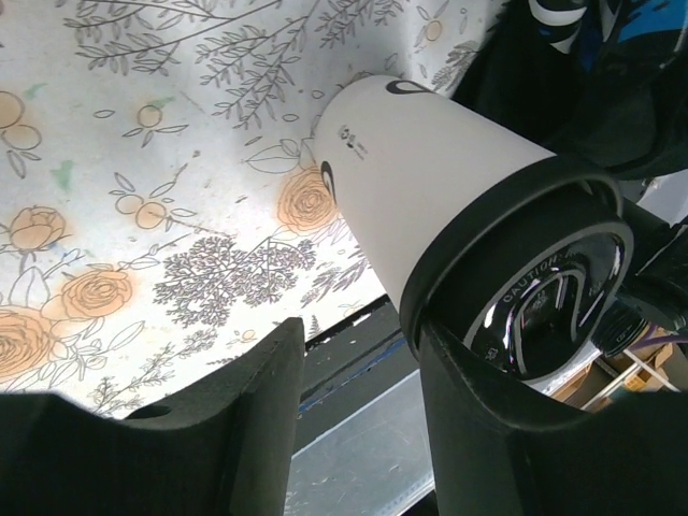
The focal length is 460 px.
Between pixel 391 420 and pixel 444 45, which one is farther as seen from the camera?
pixel 391 420

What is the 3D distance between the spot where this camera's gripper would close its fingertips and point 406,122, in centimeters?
7.3

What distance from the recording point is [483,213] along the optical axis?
125mm

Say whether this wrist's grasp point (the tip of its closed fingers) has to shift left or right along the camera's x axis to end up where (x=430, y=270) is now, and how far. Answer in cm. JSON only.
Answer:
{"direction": "right", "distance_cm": 1.8}

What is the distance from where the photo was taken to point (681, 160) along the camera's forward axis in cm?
23.3

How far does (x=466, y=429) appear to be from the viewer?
76 mm

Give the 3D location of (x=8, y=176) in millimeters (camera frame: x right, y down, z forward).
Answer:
(-111, -27, 158)

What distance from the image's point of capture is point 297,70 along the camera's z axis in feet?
0.623

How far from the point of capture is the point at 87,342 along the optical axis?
215 mm

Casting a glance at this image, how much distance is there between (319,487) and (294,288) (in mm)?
295

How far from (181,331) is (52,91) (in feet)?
0.423

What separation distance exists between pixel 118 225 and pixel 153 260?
0.080 ft

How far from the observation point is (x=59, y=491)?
0.123 ft

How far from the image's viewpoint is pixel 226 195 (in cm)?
20.7

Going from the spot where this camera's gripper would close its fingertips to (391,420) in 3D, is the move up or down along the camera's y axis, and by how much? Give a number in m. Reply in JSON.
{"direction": "down", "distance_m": 0.147}

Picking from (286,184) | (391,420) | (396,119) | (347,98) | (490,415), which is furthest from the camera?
(391,420)

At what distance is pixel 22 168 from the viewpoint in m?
0.159

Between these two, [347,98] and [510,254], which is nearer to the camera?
[510,254]

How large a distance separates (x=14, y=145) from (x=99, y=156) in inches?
0.96

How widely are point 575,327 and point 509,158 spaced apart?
0.065m

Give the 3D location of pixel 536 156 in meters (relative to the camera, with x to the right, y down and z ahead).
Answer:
(0.057, -0.030, 0.133)

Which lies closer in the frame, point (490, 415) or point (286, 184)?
point (490, 415)

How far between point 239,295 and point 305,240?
46 mm

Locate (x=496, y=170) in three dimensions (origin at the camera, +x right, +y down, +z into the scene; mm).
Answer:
(44, -25, 132)

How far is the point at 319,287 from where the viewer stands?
282 mm

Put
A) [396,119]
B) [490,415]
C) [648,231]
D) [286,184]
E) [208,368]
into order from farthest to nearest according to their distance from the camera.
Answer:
[648,231] → [208,368] → [286,184] → [396,119] → [490,415]

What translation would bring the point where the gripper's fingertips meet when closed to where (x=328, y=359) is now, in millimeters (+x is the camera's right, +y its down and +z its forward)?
(-17, 53, 186)
